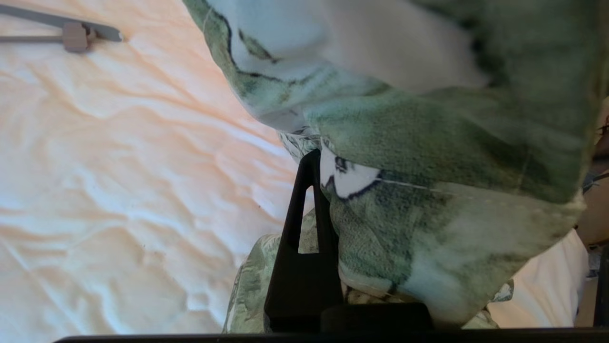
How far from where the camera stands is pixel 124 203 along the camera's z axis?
338 mm

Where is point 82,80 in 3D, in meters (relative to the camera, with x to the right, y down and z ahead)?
(-0.298, -0.127, 0.410)

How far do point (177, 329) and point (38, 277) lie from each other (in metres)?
0.137

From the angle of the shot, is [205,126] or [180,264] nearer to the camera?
[180,264]

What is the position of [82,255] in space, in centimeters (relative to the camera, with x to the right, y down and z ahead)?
(-21.9, 7.9, 30.1)

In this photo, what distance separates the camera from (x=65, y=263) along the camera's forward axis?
0.293 meters

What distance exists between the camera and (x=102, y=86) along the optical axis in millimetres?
412

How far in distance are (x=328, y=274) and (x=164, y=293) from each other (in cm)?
28.1

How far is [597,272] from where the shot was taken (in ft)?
1.542

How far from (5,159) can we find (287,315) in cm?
41.2

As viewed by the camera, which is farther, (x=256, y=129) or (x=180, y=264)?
(x=256, y=129)

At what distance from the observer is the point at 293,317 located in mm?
70

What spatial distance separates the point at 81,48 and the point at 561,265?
0.750 meters

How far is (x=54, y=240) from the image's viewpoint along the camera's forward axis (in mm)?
301

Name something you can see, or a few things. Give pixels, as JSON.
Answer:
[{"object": "shirt", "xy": [428, 166]}]

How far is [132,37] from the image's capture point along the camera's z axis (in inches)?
18.63

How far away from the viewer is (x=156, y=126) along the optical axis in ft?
1.303

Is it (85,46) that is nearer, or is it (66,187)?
(66,187)
